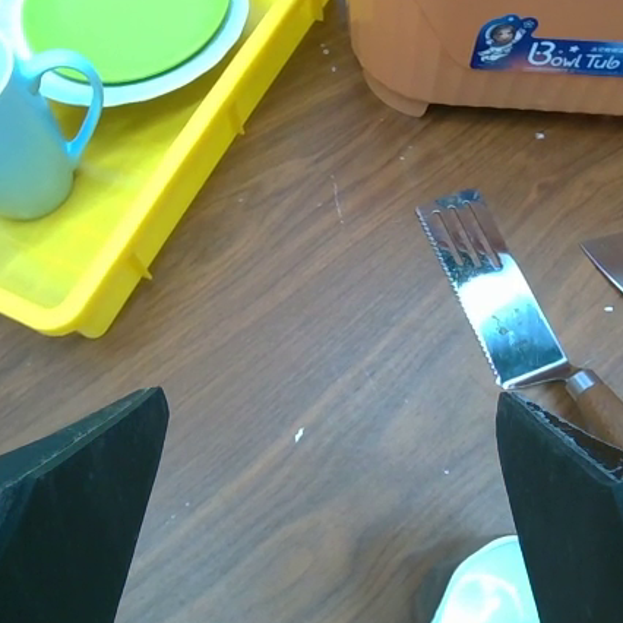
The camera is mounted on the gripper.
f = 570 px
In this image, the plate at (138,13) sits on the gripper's left.
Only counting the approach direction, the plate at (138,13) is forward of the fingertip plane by 0.350 metres.
